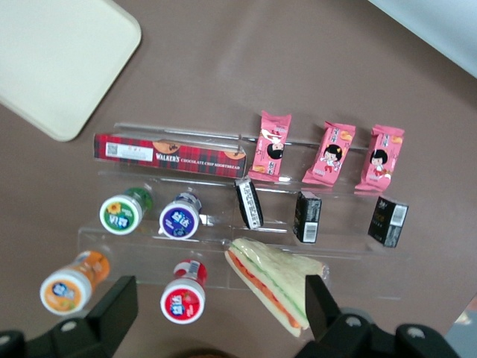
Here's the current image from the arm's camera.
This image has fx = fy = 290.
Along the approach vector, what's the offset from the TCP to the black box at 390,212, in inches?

11.7 inches.

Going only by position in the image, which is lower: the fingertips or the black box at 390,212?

The fingertips.

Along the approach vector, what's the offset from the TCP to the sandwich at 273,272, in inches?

8.3 inches.

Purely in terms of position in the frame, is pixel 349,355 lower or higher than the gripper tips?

Lower.

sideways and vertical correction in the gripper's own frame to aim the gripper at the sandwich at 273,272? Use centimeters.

5.1 centimeters right, 9.7 centimeters down.

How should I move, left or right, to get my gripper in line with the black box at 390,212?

Right.

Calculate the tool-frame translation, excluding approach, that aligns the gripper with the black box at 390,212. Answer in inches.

9.6 inches right, 1.5 inches down.

